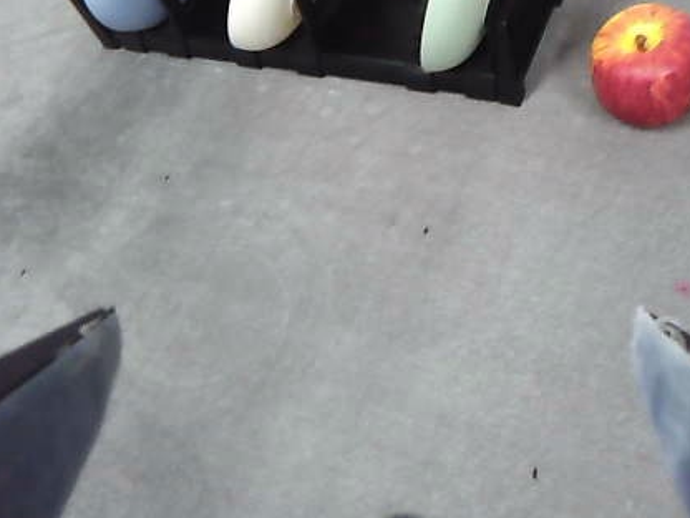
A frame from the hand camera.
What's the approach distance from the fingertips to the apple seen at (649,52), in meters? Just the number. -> 0.331
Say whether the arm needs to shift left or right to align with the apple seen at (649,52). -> right
